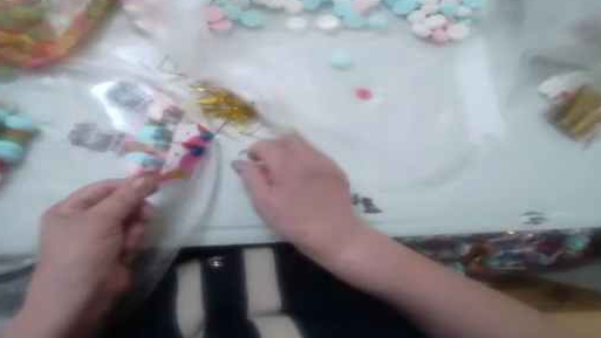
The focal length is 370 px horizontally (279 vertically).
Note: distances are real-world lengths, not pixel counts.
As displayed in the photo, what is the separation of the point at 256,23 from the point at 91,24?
0.621 feet

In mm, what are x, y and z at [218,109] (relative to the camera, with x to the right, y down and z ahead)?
(-90, -85, 389)

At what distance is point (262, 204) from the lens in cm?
31.7

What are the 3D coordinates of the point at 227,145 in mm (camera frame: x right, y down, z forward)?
(-77, -33, 385)

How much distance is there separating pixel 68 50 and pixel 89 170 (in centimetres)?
16.8

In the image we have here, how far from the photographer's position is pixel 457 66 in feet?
1.52

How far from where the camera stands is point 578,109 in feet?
1.60

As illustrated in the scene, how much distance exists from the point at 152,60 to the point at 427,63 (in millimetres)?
335

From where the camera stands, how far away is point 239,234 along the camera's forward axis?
38.6cm

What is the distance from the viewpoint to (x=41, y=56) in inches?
12.90

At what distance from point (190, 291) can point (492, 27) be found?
1.704ft

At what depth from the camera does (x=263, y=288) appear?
1.097ft

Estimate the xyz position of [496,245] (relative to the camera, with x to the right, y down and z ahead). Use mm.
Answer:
(315, 154, 719)

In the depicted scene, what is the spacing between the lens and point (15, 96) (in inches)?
13.22

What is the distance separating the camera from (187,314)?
0.31 meters

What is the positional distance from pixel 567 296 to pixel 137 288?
2.687 ft

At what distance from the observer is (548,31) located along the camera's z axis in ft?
1.44

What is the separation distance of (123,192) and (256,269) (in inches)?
5.75
